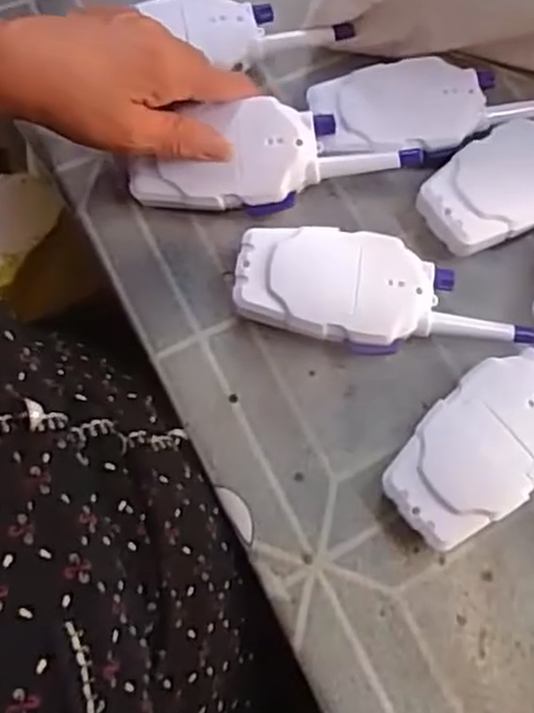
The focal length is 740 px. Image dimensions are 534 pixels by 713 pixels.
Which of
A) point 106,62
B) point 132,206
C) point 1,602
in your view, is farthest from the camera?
point 132,206

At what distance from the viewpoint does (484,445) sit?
370 millimetres

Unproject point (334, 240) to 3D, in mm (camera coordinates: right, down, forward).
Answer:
(38, -65, 406)

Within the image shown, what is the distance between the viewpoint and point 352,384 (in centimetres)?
41.5

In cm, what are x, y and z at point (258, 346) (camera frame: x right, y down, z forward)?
(-0.4, -0.7, 42.1)

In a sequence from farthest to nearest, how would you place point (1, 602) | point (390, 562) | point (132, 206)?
point (132, 206)
point (390, 562)
point (1, 602)

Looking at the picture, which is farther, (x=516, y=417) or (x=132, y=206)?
(x=132, y=206)

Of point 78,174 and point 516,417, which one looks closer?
point 516,417

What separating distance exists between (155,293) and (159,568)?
0.504 ft

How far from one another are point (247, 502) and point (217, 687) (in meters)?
0.083

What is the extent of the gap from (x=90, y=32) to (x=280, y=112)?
0.114m

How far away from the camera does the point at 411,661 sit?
376mm

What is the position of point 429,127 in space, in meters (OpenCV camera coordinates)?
(0.098, -0.138, 0.426)

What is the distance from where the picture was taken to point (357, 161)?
0.420 meters

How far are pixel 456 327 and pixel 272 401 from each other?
4.30 inches

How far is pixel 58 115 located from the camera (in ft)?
1.174

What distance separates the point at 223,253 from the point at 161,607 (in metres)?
0.196

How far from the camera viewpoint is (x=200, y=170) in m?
0.412

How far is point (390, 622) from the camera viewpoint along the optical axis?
380 millimetres

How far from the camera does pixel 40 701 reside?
23.6cm

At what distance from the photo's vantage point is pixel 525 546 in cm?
39.0

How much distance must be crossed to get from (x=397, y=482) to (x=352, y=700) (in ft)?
0.335

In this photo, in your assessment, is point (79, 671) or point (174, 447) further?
point (174, 447)
